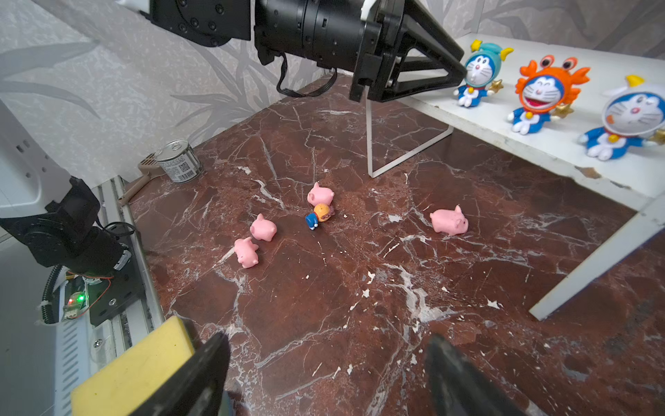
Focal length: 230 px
Was the camera aimed too far right to have the teal-hooded blue cartoon figurine at (x=483, y=64) centred?
Answer: no
Dragging the orange-hooded figurine at (x=546, y=90) to the right in the image: away from the centre or toward the centre?
Answer: away from the centre
To come at the orange-hooded figurine at (x=546, y=90) from its side facing the gripper, should you approach it from its right or left, in the camera's view?
Answer: left
